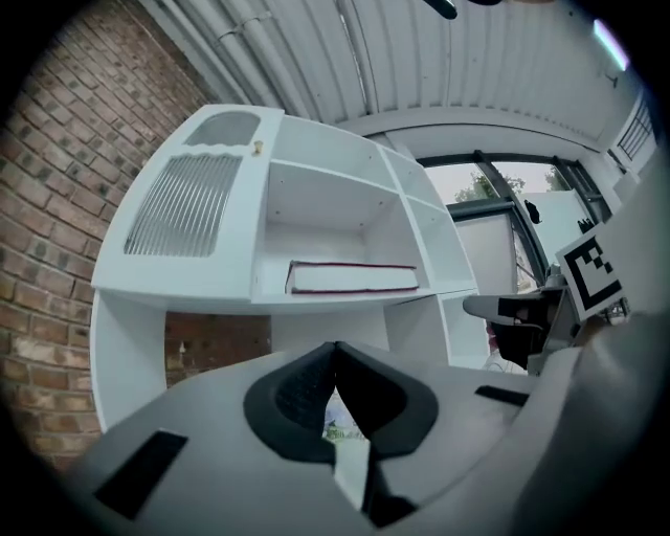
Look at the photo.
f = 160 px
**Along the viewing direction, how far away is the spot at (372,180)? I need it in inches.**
24.4

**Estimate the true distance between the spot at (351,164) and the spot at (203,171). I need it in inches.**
24.7

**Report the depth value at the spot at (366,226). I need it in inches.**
25.3

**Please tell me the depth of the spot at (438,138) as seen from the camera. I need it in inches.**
47.7

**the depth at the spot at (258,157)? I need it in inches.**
12.1

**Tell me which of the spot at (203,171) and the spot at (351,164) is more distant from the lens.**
spot at (351,164)

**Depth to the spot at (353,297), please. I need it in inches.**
11.0

